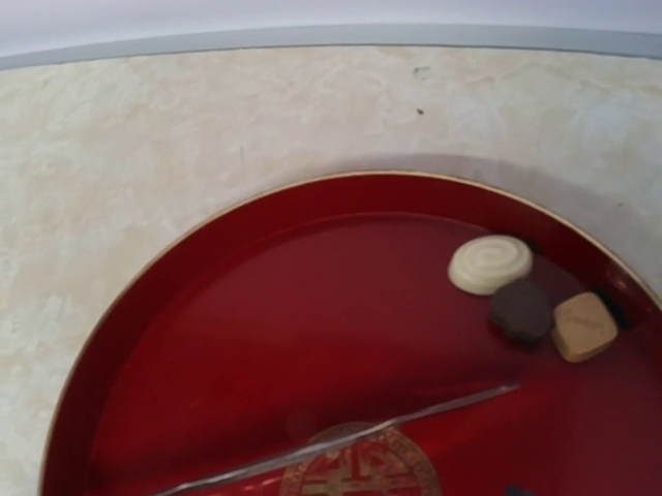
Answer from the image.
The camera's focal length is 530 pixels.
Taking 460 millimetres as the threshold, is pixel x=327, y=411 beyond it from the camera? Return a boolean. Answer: false
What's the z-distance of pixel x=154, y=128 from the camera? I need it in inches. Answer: approx. 13.4 inches
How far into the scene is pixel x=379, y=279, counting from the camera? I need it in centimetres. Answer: approx. 25.7 centimetres
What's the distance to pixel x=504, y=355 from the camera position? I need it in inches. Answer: approx. 8.9 inches
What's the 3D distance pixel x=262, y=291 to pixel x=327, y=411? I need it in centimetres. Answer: approx. 7.0 centimetres
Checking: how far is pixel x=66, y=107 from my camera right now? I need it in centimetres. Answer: approx. 37.6 centimetres
